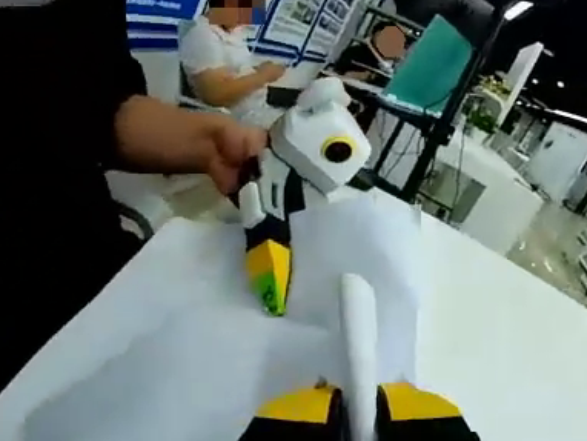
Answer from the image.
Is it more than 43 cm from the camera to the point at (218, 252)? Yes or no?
No
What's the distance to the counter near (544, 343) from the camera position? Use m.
Close to 0.339 m.
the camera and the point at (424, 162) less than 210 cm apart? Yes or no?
Yes
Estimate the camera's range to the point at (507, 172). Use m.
That's 1.724 m.
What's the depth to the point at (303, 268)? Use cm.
22.6 cm or so.
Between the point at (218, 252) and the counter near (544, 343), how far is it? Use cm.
Estimated: 45.5 cm.
